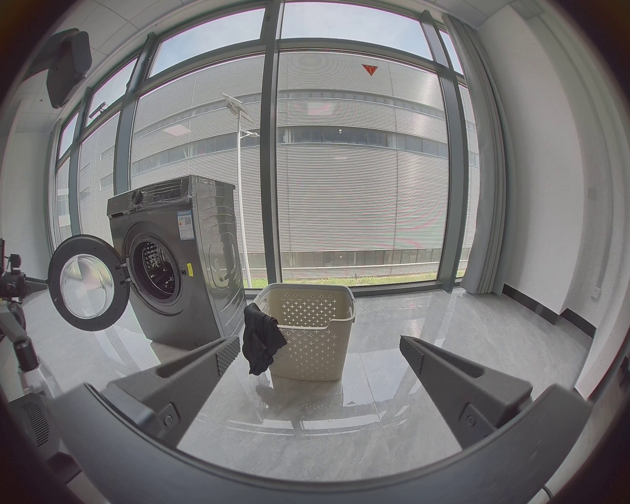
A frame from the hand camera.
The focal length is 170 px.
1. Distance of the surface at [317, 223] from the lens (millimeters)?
1193 millimeters or so.
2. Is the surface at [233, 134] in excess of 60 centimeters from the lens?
Yes.
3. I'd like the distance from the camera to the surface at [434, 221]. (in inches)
49.0 inches, roughly.
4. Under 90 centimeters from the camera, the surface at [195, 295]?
Yes.
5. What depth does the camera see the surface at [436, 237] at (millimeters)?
It's 1281 millimeters away.
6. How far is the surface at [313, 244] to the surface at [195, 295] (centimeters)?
They're about 82.9 centimeters apart.
